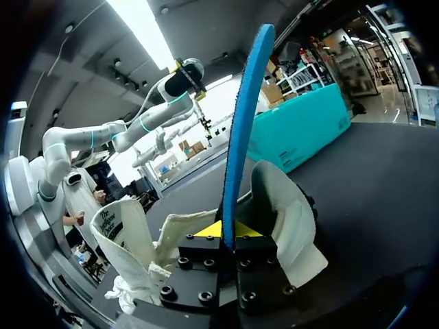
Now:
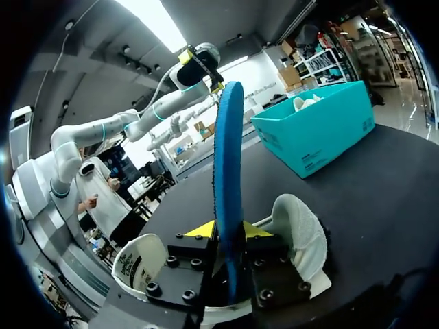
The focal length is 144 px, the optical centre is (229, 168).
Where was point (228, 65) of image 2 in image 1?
[212, 84]
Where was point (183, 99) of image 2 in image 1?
[169, 110]
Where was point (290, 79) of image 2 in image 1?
[272, 96]
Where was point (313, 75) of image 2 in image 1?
[295, 91]
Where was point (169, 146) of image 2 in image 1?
[154, 164]
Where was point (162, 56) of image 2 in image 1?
[150, 73]
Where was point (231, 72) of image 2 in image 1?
[215, 91]
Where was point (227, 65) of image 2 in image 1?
[212, 84]
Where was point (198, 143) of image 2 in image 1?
[182, 162]
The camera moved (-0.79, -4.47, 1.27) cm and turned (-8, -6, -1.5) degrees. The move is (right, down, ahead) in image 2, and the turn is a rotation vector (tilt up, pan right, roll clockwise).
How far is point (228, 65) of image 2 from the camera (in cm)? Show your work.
Match in image 1: (212, 84)
Lens distortion: too large to triangulate
Depth by eye ~ 376.5 cm
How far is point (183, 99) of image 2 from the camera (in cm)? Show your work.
Match in image 1: (169, 110)
Lens distortion: too large to triangulate
Depth by eye ~ 50.7 cm
